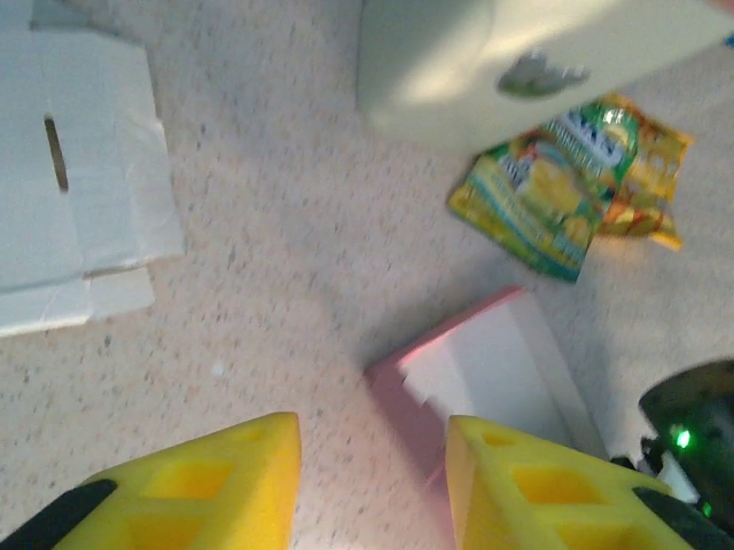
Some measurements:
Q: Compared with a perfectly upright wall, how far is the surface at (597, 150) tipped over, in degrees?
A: 86°
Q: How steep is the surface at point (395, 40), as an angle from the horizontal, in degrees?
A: 89°
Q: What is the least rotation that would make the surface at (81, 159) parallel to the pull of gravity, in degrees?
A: 84°
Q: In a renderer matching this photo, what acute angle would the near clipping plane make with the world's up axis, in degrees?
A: 65°
